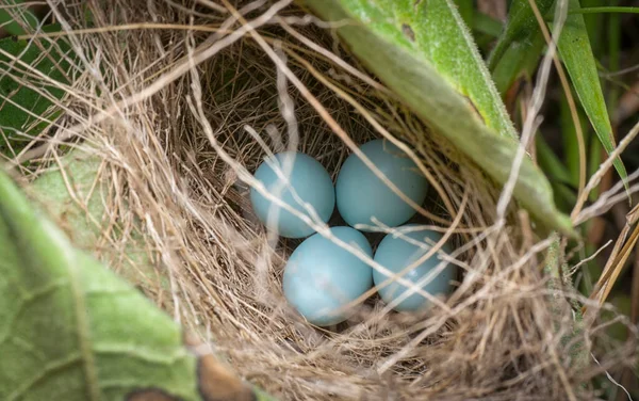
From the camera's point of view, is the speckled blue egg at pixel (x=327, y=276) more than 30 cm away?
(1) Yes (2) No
(2) No
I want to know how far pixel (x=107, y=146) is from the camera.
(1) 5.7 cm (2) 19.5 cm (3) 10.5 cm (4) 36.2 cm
(2) 19.5 cm
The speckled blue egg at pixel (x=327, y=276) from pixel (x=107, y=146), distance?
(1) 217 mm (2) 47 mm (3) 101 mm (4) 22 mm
(2) 47 mm
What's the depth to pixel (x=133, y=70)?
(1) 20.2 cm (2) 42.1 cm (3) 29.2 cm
(1) 20.2 cm
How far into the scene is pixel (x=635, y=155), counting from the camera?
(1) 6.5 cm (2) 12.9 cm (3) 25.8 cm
(3) 25.8 cm
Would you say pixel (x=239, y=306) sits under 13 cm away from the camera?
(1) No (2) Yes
(1) No
